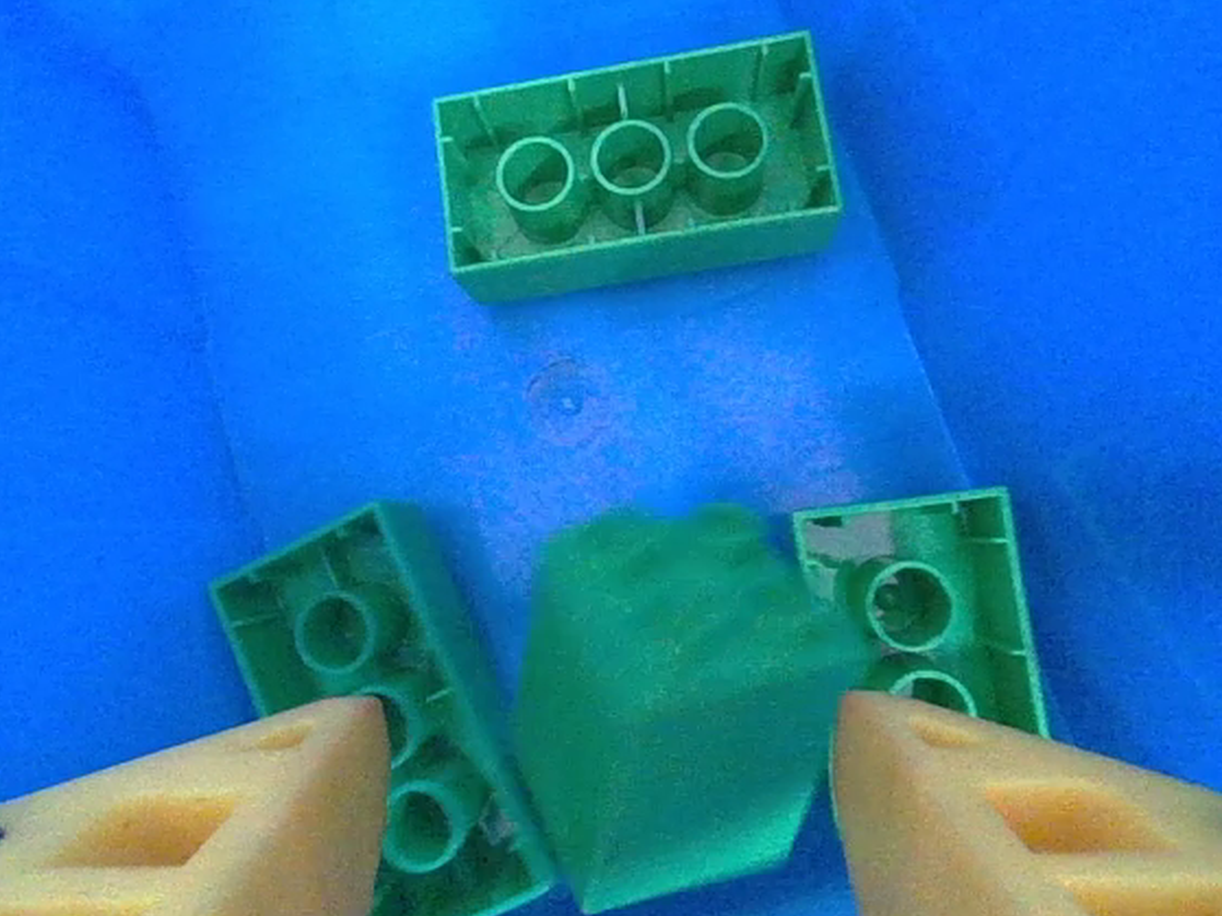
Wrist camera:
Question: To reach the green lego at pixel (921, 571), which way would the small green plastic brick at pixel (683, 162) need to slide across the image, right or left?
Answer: right

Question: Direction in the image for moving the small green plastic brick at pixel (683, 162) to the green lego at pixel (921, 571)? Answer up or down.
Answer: down

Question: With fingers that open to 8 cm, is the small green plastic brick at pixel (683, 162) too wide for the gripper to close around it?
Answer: no

